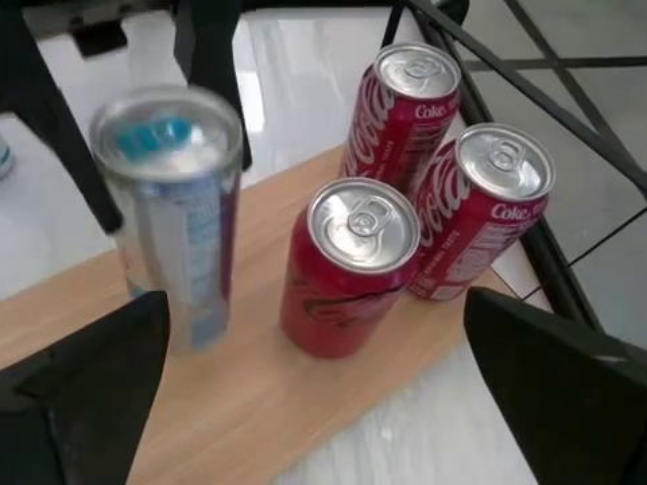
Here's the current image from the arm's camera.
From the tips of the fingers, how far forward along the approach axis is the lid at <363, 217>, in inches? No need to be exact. 4 in from the fingertips.
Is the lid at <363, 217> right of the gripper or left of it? Looks like right.
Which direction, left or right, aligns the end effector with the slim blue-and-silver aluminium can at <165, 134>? Left, as far as I can tell.
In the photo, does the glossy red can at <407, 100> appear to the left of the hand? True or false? false
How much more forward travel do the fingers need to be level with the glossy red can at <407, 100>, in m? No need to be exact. Looks like 0.18 m.
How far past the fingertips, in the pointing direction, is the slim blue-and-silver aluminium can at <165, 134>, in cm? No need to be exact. About 6 cm.
